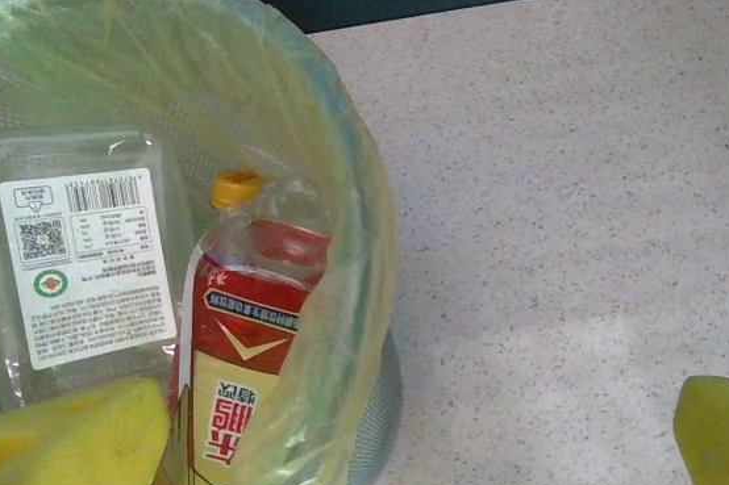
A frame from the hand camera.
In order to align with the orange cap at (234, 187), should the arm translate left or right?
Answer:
left
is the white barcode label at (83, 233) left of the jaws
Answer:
Yes.
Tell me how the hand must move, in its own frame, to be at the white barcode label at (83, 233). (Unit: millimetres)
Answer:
left by 154, down by 41, forward by 139
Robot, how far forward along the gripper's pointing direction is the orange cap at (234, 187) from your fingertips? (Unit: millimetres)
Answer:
201
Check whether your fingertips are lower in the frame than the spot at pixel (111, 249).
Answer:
Yes.
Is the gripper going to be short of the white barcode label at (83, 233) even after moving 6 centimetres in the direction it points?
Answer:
Yes.
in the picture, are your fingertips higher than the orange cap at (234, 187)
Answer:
No.
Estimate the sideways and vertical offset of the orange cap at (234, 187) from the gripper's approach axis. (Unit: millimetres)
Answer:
left by 103, down by 45
